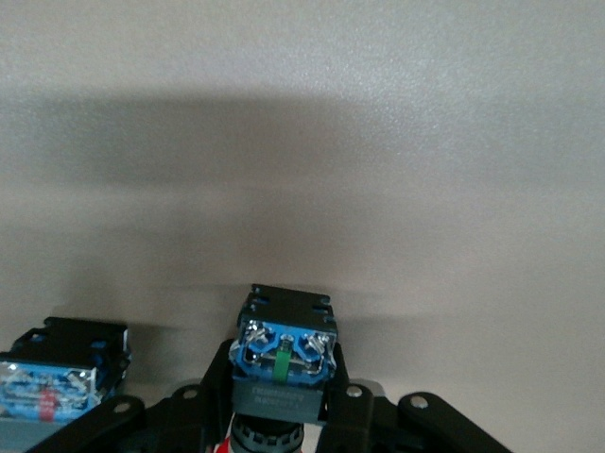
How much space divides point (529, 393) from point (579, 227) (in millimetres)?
82

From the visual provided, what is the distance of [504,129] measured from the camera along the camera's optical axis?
135mm

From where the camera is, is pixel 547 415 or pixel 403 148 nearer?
pixel 403 148

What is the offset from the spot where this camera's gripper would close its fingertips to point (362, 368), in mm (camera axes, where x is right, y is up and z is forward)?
(37, -4, 1)

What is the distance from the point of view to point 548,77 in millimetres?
130

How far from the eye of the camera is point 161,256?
14.6cm

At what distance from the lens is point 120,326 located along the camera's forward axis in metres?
0.155

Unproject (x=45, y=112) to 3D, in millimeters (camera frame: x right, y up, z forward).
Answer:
(-92, 41, 129)

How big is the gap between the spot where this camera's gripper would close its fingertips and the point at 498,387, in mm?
103

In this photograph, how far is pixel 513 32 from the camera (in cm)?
12.5

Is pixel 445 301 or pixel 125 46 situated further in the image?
pixel 445 301

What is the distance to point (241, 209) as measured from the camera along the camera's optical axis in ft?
0.463

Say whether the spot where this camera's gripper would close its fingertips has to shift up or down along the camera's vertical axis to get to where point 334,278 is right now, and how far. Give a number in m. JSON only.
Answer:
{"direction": "up", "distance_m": 0.039}

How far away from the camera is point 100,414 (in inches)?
4.12

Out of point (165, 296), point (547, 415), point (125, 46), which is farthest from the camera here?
point (547, 415)

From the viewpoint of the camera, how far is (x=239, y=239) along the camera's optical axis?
145 millimetres

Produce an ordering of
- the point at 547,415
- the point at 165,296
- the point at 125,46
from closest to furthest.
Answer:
the point at 125,46, the point at 165,296, the point at 547,415

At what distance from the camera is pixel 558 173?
0.459 ft

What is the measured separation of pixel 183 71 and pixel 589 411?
0.769ft

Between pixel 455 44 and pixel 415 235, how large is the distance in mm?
70

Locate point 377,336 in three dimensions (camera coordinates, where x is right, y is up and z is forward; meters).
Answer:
(0.032, -0.048, 0.160)

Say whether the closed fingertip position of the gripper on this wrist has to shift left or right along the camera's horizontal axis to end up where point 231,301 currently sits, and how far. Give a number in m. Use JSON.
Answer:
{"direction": "left", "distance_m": 0.020}

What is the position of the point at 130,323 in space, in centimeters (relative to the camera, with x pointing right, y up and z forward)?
(-7.4, -4.1, 15.5)

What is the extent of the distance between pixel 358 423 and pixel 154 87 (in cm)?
12.5

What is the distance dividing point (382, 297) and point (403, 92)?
0.081 metres

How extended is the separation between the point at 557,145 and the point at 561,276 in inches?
2.21

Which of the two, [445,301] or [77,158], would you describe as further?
[445,301]
